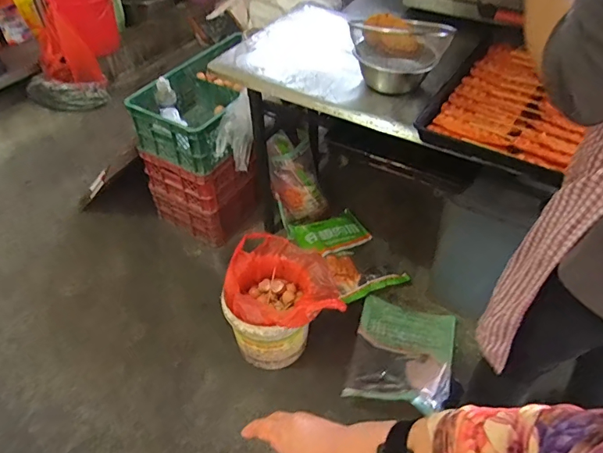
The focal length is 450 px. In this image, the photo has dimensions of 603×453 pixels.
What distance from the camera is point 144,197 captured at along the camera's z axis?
1.863 meters

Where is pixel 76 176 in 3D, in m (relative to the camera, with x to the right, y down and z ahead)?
(-1.001, -0.221, 2.002)

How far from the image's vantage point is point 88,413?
1325 millimetres

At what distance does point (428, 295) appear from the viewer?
5.424 feet

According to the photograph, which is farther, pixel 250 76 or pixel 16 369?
pixel 16 369

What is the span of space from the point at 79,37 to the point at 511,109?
2.162m

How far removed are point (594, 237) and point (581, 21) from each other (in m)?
0.256

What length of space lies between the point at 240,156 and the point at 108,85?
56.48 inches

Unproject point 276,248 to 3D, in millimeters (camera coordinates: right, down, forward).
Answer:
(-79, 69, 1399)

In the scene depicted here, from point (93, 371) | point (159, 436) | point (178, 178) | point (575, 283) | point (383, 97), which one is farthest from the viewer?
point (178, 178)

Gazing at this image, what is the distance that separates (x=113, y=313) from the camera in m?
1.553

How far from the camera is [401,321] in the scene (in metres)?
1.459

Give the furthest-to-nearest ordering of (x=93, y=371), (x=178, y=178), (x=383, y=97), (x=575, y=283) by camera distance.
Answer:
(x=178, y=178), (x=93, y=371), (x=383, y=97), (x=575, y=283)

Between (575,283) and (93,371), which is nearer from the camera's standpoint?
(575,283)

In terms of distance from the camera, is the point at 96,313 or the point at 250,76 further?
the point at 96,313

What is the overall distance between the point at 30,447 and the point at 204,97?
4.173ft

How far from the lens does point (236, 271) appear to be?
1298 mm

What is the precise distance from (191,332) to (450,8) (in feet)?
4.417

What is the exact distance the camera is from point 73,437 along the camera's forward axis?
4.192ft

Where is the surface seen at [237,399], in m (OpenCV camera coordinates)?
(-0.195, 0.523, 1.359)

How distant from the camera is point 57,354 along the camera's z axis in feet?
4.866

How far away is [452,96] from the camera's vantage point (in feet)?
3.652

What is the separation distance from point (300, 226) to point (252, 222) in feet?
0.639
